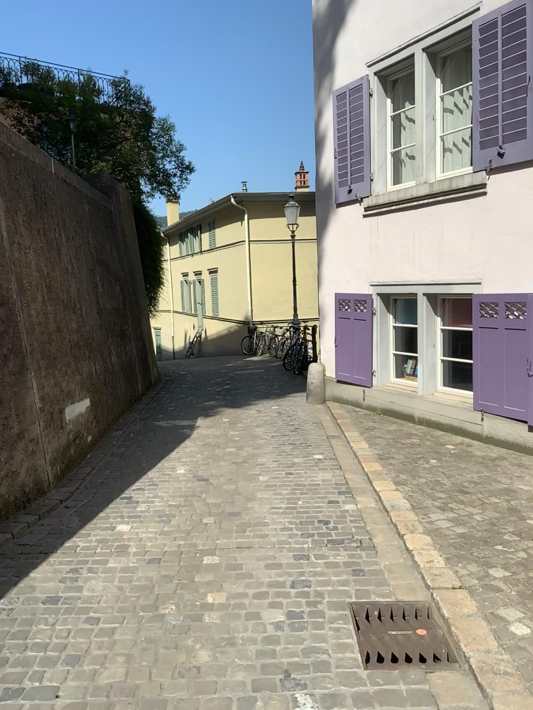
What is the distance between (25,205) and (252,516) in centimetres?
306

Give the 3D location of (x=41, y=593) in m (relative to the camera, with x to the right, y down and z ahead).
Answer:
(-1.12, 1.19, 2.94)

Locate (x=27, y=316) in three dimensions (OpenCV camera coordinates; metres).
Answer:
(-1.81, -0.28, 4.49)

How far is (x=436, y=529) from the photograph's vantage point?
3.50 metres

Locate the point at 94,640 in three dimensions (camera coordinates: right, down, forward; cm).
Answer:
(-73, 121, 249)

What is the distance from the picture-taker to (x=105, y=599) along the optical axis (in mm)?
2857

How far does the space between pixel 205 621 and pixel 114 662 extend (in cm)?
44

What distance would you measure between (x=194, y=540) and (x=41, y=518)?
3.78ft

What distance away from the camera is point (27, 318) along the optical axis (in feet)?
14.7

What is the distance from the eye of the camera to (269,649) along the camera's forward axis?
94.5 inches

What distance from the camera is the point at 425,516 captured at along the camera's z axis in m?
3.71

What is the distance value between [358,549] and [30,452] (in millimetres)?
2378

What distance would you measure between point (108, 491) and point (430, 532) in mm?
2438

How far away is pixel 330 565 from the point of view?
317cm

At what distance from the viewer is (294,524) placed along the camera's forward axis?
3.77 m

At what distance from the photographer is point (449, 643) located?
2.39 meters

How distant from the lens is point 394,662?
231cm
